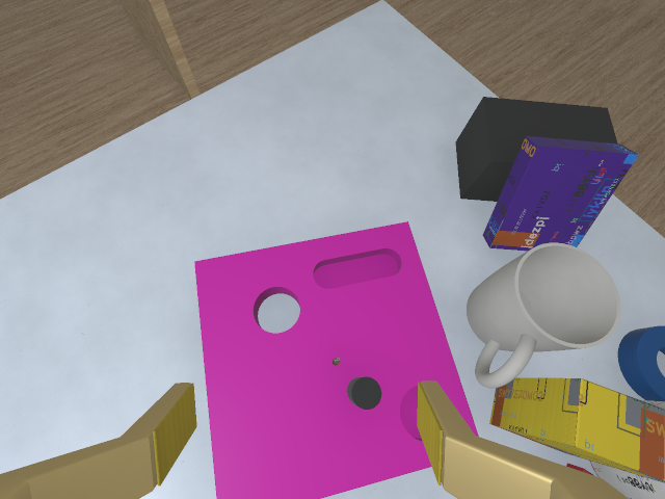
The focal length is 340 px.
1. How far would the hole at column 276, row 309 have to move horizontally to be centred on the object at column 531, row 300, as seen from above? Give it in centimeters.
19.7
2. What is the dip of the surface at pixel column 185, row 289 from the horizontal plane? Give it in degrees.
0
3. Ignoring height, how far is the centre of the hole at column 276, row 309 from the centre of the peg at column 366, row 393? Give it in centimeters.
8.9
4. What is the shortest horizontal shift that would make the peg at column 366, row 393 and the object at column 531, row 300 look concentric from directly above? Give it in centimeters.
14.5
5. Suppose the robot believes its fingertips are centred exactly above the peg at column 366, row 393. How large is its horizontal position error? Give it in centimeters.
3.8
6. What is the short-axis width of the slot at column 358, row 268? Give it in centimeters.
2.5
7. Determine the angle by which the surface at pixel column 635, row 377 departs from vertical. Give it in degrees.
0
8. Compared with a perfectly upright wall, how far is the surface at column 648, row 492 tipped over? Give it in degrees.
0
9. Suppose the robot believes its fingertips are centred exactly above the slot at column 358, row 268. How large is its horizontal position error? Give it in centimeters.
10.2
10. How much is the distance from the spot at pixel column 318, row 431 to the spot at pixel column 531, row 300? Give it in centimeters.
21.5
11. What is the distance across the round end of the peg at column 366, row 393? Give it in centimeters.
2.0
